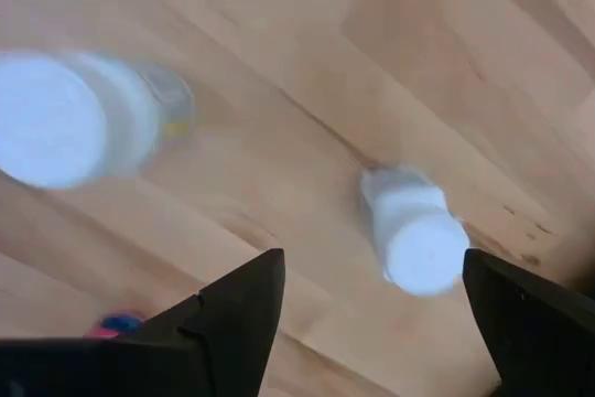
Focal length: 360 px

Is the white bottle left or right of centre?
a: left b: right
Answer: a
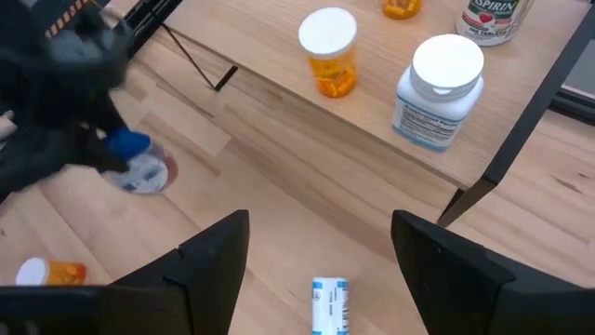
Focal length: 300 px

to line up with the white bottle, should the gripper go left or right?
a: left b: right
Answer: b
